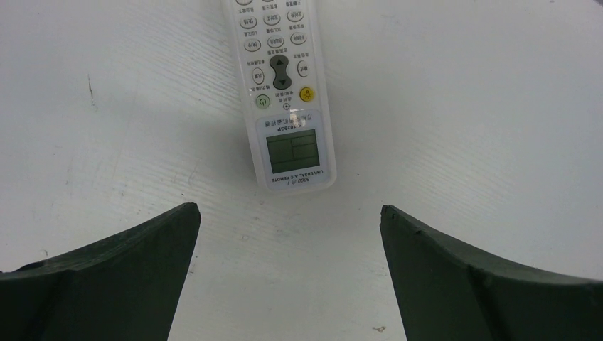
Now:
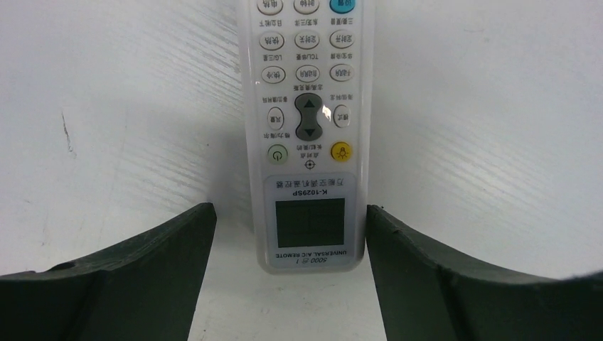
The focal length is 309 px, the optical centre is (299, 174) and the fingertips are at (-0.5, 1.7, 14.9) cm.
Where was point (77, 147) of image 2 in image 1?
[99, 102]
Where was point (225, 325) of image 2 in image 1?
[215, 250]
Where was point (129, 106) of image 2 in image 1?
[141, 68]
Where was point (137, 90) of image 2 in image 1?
[147, 57]
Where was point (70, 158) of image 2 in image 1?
[92, 110]
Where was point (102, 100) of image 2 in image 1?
[119, 65]
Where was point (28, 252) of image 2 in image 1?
[54, 189]
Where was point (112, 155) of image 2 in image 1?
[126, 107]
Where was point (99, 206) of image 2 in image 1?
[114, 149]
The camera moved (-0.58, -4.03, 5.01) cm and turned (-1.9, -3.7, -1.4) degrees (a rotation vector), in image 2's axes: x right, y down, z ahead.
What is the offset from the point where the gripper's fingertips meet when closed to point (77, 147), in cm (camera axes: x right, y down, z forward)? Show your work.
Same point in image 1: (99, 102)
Lens distortion: small
Corrected for the turn = (99, 102) rotated by (1.9, 3.7, 1.4) degrees = (127, 90)
Disparity in y = 90 − 147 = -57 px
Pixels from centre = 90 − 174 = -84 px
Depth = (focal length × move down − pixels from centre × move ahead) ÷ disparity = (309 × (-4.03) − (-84) × 5.01) ÷ (-57) = (-1245.27 − (-420.84)) ÷ (-57) = -824.43 ÷ (-57) = 14.5 cm
Right of the camera ≈ -10.6 cm
Down from the camera ≈ -1.3 cm
Offset = (right, down, depth) − fingertips = (-10.6, -1.3, 14.5) − (-0.5, 1.7, 14.9) = (-10.1, -3.0, -0.4) cm
Between the fingers? no
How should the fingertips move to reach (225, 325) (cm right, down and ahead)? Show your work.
Same point in image 1: (215, 250)
Lens distortion: small
Corrected for the turn = (215, 250) rotated by (1.9, 3.7, 1.4) degrees = (235, 236)
Disparity in y = 236 − 325 = -89 px
Pixels from centre = 236 − 174 = 62 px
Depth = (focal length × move down − pixels from centre × move ahead) ÷ disparity = (309 × (-4.03) − 62 × 5.01) ÷ (-89) = (-1245.27 − 310.62) ÷ (-89) = -1555.89 ÷ (-89) = 17.5 cm
Right of the camera = (x − centre x) × depth ÷ focal length = (225 − 299) × 17.5 ÷ 309 = -4.2 cm
Down from the camera = (y − centre y) × depth ÷ focal length = (325 − 174) × 17.5 ÷ 309 = 8.6 cm
Offset = (right, down, depth) − fingertips = (-4.2, 8.6, 17.5) − (-0.5, 1.7, 14.9) = (-3.7, 6.9, 2.6) cm
Between the fingers? no
